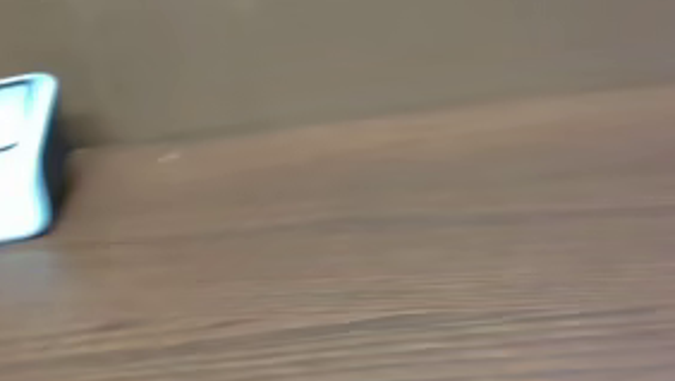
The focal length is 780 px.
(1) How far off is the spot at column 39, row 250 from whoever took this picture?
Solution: 53 centimeters.
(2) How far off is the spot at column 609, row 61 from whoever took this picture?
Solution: 60 centimeters.
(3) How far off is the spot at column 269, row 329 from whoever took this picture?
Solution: 42 centimeters.
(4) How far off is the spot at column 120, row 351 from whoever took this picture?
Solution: 42 centimeters.
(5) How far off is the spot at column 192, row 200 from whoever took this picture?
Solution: 56 centimeters.
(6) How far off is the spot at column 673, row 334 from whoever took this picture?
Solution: 38 centimeters.
